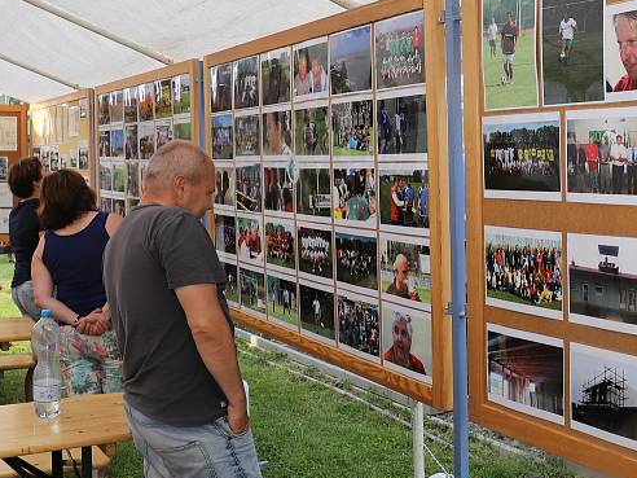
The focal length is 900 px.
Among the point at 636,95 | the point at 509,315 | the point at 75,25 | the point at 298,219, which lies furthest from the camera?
the point at 75,25

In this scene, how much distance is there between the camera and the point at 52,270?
4.16 metres

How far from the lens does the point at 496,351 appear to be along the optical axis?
2.49 metres

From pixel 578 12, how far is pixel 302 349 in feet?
6.08

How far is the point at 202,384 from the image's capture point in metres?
2.58

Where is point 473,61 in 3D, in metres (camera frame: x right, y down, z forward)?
(0.41, -0.48, 2.45)

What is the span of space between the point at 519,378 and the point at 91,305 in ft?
7.78

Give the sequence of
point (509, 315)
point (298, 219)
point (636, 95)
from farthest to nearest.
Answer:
point (298, 219) → point (509, 315) → point (636, 95)

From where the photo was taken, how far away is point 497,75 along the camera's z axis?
2382 mm

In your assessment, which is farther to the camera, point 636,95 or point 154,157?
point 154,157

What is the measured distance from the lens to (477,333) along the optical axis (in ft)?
8.32

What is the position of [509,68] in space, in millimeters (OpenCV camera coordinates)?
(486, -436, 2340)

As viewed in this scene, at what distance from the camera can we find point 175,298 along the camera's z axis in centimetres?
256

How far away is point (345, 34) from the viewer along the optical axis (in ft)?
10.2

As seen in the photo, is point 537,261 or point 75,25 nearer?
point 537,261

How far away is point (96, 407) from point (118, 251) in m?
0.96

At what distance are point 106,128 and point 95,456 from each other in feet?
10.2

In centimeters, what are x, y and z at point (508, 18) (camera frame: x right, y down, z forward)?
(48, -56, 234)

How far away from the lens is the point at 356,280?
10.3 feet

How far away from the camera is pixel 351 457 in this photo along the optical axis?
16.5 ft

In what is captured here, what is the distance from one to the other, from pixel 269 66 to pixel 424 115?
118cm

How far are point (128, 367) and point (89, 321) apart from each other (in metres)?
1.39

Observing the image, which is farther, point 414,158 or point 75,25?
point 75,25
